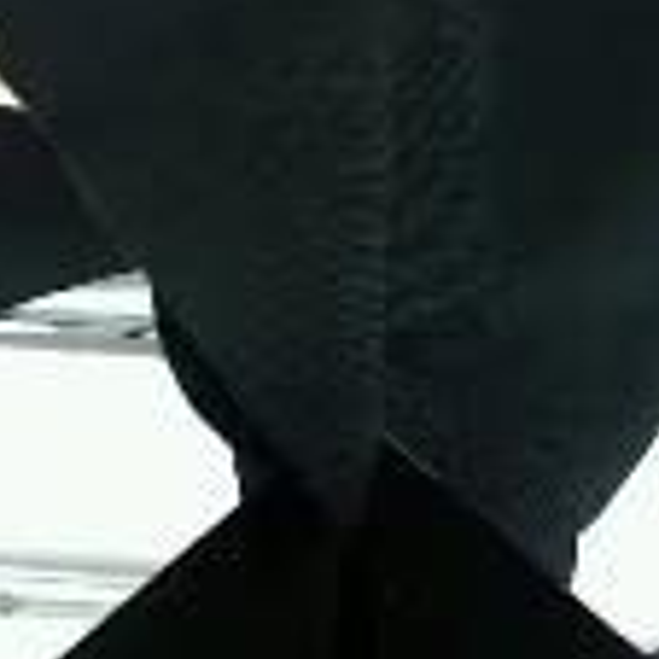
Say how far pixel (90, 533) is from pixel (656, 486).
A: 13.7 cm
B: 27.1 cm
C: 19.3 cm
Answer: C: 19.3 cm
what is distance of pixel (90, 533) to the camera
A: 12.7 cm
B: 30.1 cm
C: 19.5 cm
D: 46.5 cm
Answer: D: 46.5 cm
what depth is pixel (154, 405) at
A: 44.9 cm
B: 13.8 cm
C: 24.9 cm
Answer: A: 44.9 cm
